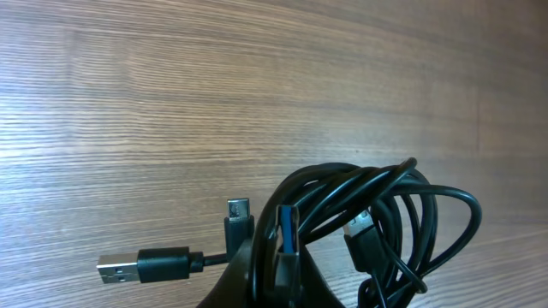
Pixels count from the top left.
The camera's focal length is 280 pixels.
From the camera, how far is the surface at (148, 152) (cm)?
Maybe 22.5 centimeters.
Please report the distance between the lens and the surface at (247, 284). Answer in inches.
2.7 inches.
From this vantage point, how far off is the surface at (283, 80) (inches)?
10.8 inches.
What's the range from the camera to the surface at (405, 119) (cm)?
Looks like 33.5 centimeters.
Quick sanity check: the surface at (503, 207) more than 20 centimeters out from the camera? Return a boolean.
true
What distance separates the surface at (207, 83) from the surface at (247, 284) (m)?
Roughly 0.208 meters.
